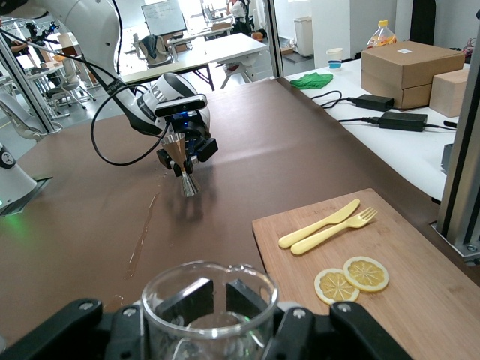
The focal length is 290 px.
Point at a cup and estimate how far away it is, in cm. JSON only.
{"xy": [207, 310], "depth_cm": 13.4}
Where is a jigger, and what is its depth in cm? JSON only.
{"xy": [172, 142], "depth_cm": 54.0}
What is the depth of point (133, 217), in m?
0.661
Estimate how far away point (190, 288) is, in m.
0.132
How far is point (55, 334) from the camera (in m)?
0.087
